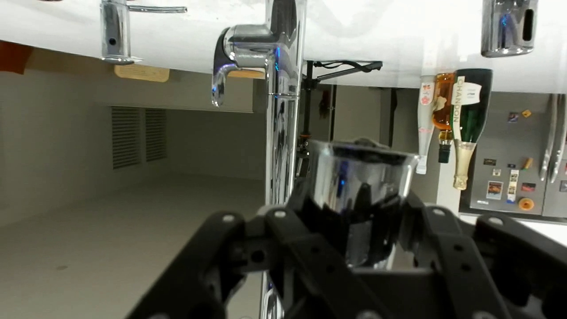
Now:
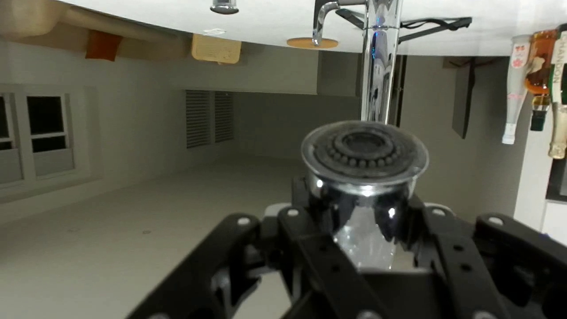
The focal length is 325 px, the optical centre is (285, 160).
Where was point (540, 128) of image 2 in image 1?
[446, 160]
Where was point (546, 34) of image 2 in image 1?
[446, 76]
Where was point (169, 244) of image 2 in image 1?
[90, 279]
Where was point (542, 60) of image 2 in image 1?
[444, 100]
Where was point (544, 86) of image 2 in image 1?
[447, 123]
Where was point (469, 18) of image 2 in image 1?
[380, 62]
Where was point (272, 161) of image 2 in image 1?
[208, 180]
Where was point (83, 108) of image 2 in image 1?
out of view
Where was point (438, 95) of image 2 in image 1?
[366, 116]
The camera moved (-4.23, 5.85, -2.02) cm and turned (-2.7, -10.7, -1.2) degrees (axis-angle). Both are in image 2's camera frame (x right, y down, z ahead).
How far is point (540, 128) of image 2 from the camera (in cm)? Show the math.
In image 1: (446, 160)
Lens distortion: small
Without the rotation = (446, 160) rotated by (2.7, 10.7, 1.2) degrees = (531, 148)
Parallax in y = 148 - 128 = 20 px
Pixels from centre = 148 - 160 = -12 px
Depth = (focal length × move down - pixels from centre × move ahead) / parallax = (325 × 5.85 - (-12) × (-2.02)) / 20 = (1901.25 - 24.24) / 20 = 1877.01 / 20 = 93.9 cm
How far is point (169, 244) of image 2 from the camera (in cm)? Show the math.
In image 1: (90, 279)
Lens distortion: small
Without the rotation = (90, 279) rotated by (2.7, 10.7, 1.2) degrees = (165, 249)
Parallax in y = 249 - 244 = 5 px, too small to triangulate
Depth ≈ 369.7 cm
